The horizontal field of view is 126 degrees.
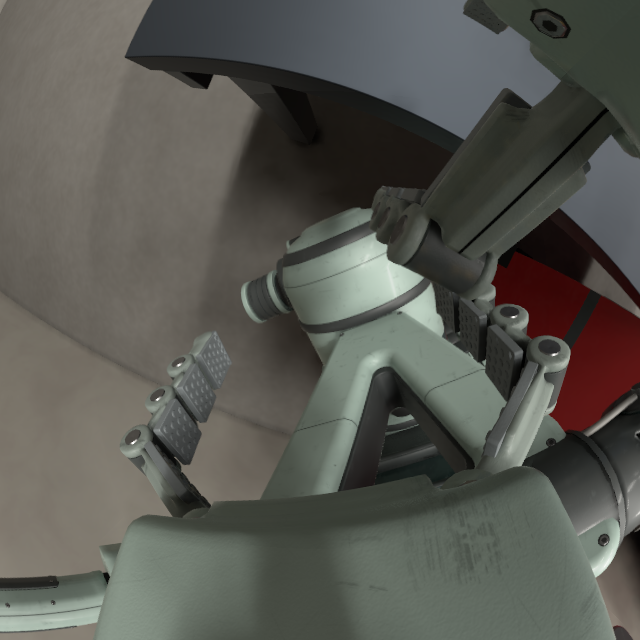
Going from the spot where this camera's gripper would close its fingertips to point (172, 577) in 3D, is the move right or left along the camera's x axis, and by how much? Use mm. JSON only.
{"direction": "left", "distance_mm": 27}

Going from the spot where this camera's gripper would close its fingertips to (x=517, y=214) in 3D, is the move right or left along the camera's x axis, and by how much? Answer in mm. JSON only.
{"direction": "right", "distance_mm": 33}

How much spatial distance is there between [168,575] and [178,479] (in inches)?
1.57

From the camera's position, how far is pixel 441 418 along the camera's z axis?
24.4cm

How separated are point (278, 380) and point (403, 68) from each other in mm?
1343

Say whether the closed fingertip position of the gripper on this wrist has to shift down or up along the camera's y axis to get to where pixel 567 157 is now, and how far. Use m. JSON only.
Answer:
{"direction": "up", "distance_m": 0.025}

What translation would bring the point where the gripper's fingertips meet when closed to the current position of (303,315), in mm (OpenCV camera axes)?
(-32, -8, 357)

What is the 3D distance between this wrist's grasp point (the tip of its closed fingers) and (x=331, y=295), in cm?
30.5

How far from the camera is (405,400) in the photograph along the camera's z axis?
354mm

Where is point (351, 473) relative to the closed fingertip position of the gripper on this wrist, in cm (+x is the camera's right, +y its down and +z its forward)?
(2.7, 14.7, 10.3)

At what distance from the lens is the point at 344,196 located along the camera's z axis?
3.351 ft

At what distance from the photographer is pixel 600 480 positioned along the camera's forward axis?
0.323 feet

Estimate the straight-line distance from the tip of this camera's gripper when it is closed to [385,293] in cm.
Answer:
31.4

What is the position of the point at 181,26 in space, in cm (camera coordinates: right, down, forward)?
(-14.7, -31.1, 16.9)

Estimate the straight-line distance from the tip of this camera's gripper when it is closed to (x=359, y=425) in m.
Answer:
0.190

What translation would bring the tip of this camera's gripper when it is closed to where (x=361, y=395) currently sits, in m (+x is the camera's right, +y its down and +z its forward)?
(0.045, 0.086, 0.175)

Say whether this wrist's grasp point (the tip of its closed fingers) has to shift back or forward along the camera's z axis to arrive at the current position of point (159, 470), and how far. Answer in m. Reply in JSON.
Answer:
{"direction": "back", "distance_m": 0.078}

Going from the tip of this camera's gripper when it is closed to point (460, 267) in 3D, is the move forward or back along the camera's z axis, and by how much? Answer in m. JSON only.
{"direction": "back", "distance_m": 0.092}

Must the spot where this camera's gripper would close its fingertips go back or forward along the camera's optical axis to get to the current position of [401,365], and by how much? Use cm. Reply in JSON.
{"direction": "forward", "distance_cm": 18.1}

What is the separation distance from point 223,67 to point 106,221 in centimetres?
130.1
